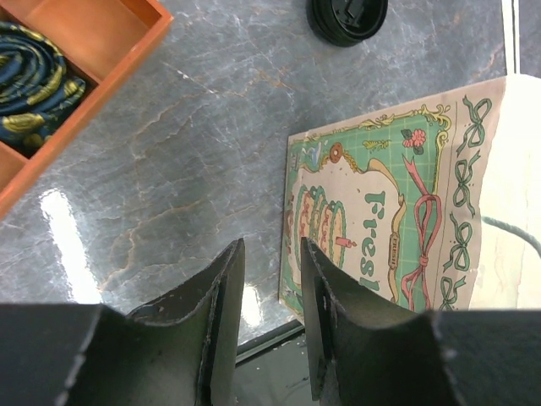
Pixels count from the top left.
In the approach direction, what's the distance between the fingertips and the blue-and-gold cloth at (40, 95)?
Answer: 0.140 m
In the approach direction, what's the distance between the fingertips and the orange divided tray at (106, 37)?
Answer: 0.240 m
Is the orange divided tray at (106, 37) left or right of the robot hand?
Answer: Left
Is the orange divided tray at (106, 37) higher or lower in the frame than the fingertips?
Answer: Higher
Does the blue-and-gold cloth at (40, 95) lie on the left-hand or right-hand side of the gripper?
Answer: Left
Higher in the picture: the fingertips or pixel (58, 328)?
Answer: The fingertips
